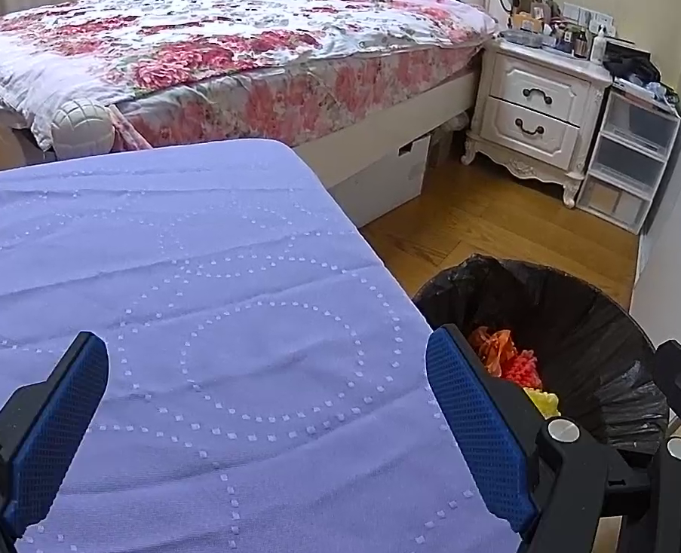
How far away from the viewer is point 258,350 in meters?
0.259

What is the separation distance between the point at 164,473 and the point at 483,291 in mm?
369

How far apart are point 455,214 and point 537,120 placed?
53.9 cm

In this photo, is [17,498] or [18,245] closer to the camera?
[17,498]

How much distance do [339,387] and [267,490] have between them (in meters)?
0.071

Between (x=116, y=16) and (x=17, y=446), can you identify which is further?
(x=116, y=16)

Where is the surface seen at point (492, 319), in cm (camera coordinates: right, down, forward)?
(16.7, 5.0, 48.8)

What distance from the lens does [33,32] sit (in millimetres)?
947

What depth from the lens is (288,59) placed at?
0.864m

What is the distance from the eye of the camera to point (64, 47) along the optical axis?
0.784 m

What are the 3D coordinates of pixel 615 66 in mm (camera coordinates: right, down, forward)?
(1117, -754, 1440)

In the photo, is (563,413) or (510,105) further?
(510,105)

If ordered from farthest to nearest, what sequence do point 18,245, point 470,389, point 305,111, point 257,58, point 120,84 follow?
1. point 305,111
2. point 257,58
3. point 120,84
4. point 18,245
5. point 470,389

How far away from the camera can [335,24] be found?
1038mm

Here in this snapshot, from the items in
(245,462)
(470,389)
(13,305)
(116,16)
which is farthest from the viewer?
(116,16)

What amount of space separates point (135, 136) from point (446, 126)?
136.4 centimetres

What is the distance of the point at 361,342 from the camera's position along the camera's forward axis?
0.272 m

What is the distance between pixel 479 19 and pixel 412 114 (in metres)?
0.542

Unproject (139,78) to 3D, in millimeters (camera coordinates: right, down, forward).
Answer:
(-319, -315, 642)

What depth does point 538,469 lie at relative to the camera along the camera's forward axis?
0.075m

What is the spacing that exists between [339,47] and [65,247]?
34.45 inches

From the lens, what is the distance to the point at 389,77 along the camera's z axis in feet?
3.860

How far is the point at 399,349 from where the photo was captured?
0.269m
